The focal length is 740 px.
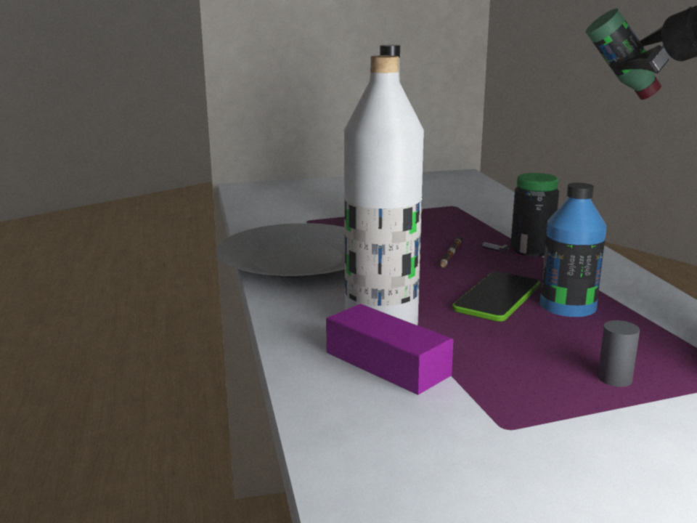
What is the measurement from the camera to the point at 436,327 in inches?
34.73

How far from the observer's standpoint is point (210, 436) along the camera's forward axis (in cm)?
206.3

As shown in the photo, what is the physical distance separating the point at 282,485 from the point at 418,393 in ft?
3.919

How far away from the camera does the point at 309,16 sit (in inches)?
57.77

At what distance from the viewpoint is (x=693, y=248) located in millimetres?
3303

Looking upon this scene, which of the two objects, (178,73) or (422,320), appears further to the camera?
(178,73)

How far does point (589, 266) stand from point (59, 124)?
3757 millimetres

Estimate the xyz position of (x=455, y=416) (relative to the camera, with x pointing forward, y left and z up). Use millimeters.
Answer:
(700, -101, -146)

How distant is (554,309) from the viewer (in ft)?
3.011

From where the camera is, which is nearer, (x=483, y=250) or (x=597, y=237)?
(x=597, y=237)

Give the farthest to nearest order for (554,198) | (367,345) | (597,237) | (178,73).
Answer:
(178,73)
(554,198)
(597,237)
(367,345)

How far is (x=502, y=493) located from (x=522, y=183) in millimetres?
592

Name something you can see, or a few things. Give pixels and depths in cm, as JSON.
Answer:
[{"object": "bottle", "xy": [573, 255], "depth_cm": 88.4}, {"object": "cylinder", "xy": [618, 353], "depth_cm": 73.9}]

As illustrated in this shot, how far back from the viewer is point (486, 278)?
39.71 inches

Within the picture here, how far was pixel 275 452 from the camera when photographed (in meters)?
1.792

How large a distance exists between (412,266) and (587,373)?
0.220 m

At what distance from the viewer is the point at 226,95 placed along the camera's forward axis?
148.3 cm

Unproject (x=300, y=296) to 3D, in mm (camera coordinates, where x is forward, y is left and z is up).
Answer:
(974, 63, -46)
